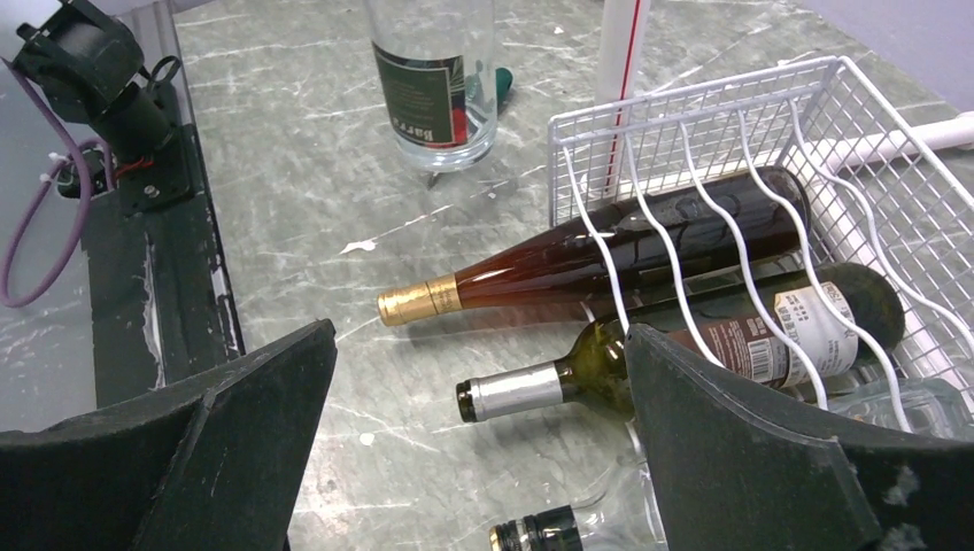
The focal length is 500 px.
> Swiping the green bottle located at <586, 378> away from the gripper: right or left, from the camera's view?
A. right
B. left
A
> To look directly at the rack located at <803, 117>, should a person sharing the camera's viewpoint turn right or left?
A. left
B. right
B
